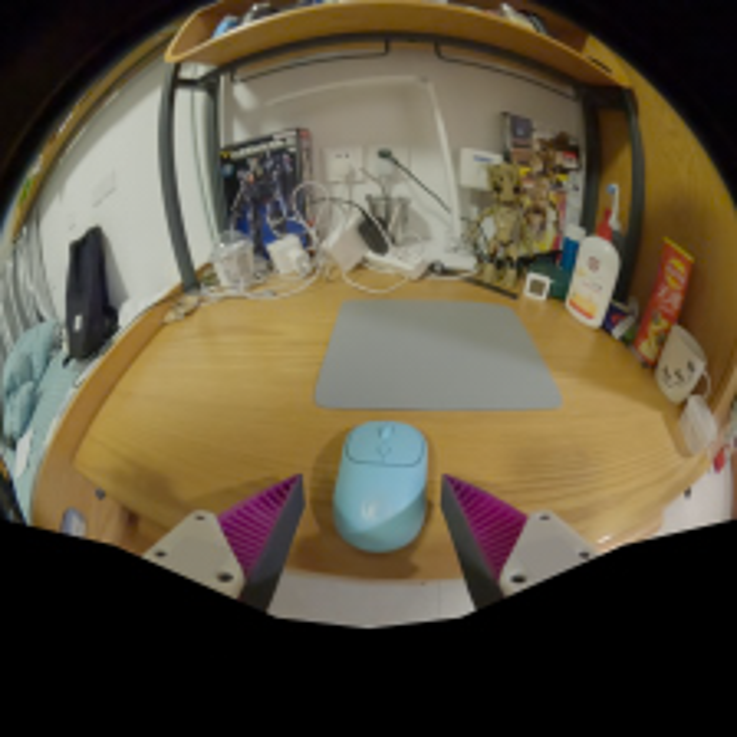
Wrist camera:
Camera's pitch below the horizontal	41 degrees
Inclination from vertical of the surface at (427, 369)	90 degrees
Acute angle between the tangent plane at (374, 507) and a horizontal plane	13 degrees
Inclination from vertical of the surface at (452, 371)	90 degrees
